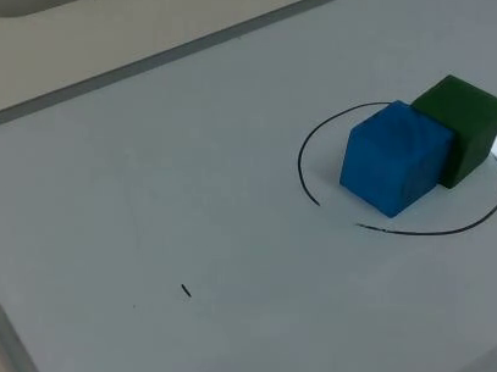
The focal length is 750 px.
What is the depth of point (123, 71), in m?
0.634
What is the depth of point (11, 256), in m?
0.504
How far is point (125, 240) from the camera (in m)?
0.512
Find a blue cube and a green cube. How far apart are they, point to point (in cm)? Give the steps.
Blue cube: at (396, 149), depth ≈ 49.1 cm
Green cube: at (473, 112), depth ≈ 51.4 cm
Difference across the image ≈ 6.5 cm
Depth difference = 51.4 − 49.1 = 2.3 cm
Total distance = √(difference across the image² + depth difference²) = √(6.5² + 2.3²) = 6.9 cm
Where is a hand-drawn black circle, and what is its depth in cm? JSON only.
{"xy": [464, 228], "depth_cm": 51.7}
